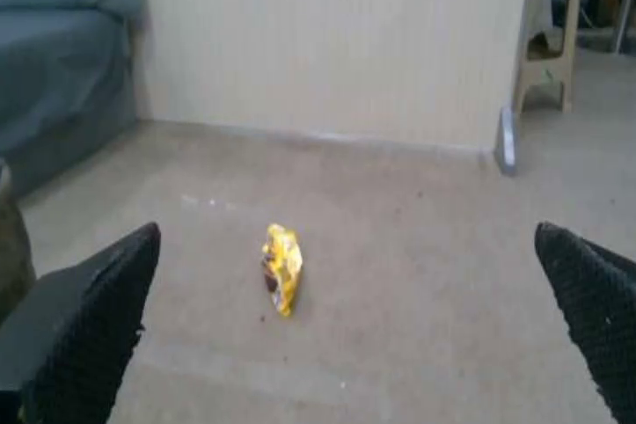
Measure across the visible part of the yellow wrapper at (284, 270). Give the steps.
Real size ≈ 7.3 cm
Edge pixels: (263, 270), (300, 270)
Size in the image = 300 − 263 = 37 px
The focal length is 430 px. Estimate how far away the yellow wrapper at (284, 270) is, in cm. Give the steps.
Depth = focal length × real size ÷ size in the image = 430 × 7.3 ÷ 37 = 84.8 cm
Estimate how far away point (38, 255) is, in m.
0.910
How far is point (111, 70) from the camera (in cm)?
134.4
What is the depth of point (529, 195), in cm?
109.6
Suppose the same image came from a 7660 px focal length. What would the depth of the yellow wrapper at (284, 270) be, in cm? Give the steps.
Depth = focal length × real size ÷ size in the image = 7660 × 7.3 ÷ 37 = 1511.3 cm
